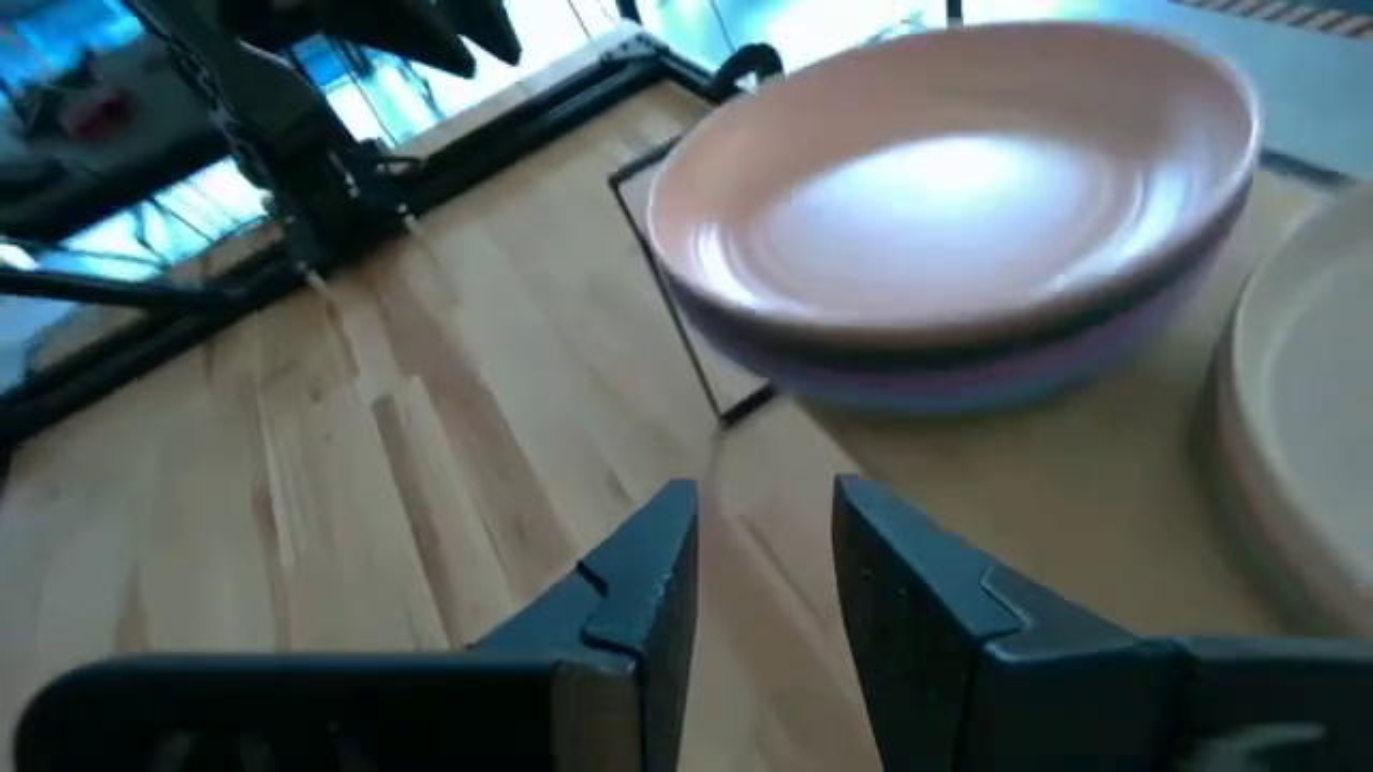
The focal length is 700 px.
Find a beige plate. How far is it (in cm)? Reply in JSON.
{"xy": [951, 168], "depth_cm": 28.0}
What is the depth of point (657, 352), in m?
0.498
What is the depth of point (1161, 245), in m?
0.180
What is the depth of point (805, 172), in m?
0.302
